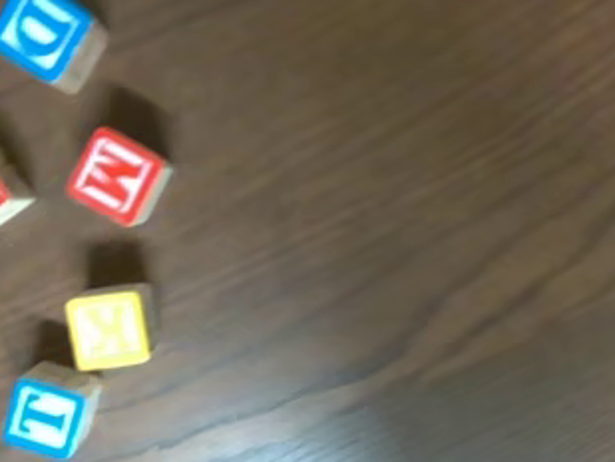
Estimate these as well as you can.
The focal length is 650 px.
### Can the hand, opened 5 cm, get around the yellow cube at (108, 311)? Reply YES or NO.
YES

